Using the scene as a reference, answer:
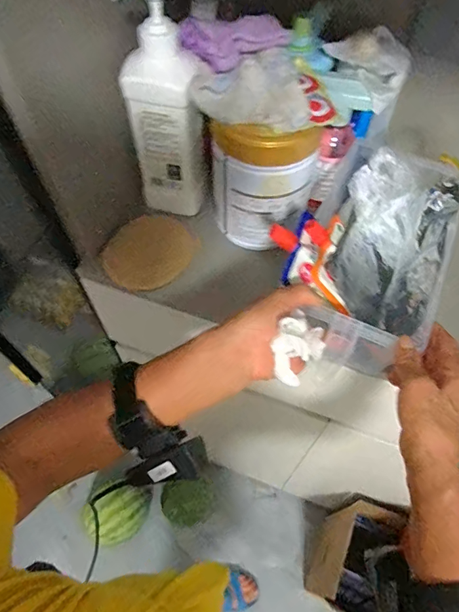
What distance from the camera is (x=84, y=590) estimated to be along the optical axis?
0.963 ft

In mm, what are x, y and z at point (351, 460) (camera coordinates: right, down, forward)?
(344, 433, 1207)

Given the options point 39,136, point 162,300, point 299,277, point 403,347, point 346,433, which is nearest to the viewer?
point 403,347

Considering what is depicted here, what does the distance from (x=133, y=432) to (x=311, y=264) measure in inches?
9.26

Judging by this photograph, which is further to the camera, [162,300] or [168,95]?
[162,300]

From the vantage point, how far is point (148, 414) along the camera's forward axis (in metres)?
0.366

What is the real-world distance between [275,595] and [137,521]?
436 millimetres

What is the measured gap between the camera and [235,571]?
3.920 ft

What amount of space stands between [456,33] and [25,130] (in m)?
0.542

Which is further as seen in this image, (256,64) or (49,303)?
(49,303)

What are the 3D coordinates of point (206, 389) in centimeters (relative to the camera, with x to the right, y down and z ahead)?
(-2.0, 7.1, 36.9)

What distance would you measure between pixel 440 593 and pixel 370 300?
27.7 cm

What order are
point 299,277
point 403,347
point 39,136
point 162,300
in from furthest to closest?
1. point 162,300
2. point 39,136
3. point 299,277
4. point 403,347

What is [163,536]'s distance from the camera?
1.212 meters

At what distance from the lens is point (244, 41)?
44.6cm

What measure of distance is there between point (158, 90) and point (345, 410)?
50.1 centimetres

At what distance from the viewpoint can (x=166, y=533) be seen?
47.92 inches

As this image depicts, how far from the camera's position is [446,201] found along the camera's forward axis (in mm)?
488

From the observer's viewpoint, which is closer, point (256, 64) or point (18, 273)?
point (256, 64)

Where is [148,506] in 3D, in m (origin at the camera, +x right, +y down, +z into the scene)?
(-0.224, 0.554, 1.205)

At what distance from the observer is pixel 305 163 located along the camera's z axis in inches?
19.19

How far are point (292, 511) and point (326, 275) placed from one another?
102.6 centimetres

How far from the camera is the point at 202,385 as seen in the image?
36.9 centimetres
